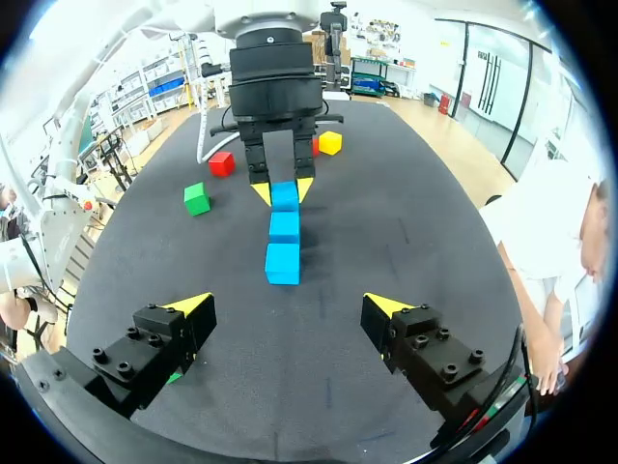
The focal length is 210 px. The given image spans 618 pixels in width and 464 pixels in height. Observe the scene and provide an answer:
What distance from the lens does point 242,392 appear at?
12.7 cm

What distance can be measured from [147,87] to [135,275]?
4804mm

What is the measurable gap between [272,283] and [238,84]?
17.3cm

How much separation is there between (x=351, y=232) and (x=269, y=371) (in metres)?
0.174

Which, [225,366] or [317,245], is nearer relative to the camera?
[225,366]

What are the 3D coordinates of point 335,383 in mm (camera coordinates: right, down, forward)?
(34, 134, 132)

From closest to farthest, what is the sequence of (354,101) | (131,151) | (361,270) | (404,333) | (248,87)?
(404,333) → (248,87) → (361,270) → (354,101) → (131,151)

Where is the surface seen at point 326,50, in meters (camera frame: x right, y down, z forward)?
(0.359, -2.009, 1.695)

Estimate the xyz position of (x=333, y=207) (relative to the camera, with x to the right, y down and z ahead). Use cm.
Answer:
(4.9, -2.3, 26.2)

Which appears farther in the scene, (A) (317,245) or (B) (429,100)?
(B) (429,100)

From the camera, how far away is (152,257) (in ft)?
0.715

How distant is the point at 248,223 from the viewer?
0.249 meters

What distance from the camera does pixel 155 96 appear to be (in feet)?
9.441

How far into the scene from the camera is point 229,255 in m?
0.220

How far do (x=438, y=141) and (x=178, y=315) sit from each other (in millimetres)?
2918

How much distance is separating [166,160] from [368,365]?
1.647 feet

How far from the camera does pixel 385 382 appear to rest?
12.6 cm

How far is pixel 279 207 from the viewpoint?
0.234 metres

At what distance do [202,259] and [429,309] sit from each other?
0.222 m

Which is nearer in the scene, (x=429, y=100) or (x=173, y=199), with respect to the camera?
(x=173, y=199)

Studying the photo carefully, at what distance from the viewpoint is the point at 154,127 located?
2.340 metres

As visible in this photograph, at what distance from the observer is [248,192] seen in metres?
0.286

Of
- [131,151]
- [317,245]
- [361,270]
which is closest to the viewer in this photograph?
[361,270]
